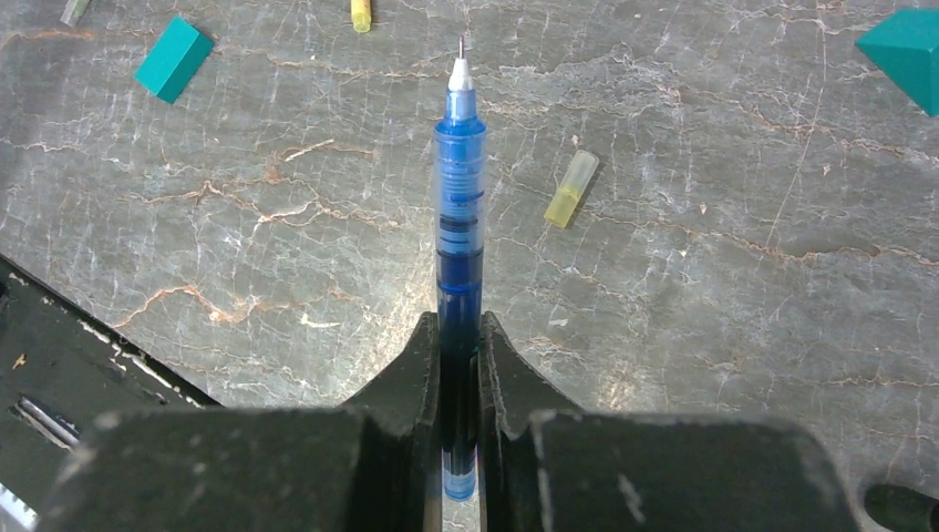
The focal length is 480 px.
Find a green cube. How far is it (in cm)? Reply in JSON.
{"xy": [181, 50], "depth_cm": 30.0}
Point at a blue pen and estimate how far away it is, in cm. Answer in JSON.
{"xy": [461, 128], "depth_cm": 8.2}
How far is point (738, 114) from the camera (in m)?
0.24
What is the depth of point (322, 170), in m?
0.28
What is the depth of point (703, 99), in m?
0.24
